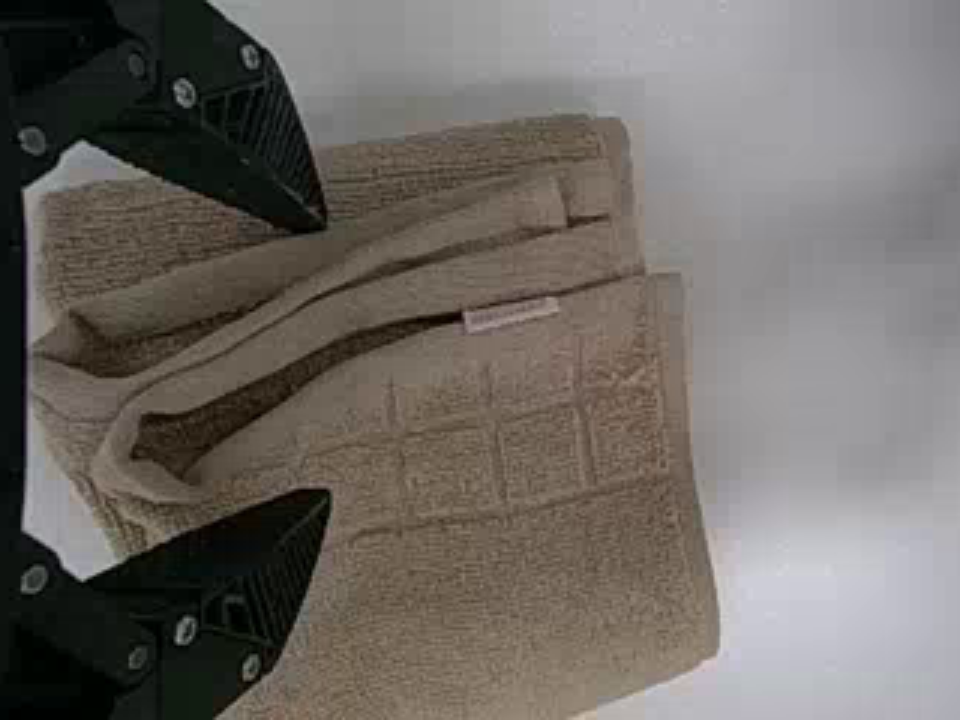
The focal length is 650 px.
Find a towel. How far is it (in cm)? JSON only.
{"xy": [421, 358], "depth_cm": 19.8}
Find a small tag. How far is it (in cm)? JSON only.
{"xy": [514, 313], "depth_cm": 20.0}
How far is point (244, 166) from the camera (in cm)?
14.6
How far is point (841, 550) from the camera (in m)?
0.299
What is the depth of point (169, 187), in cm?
18.6
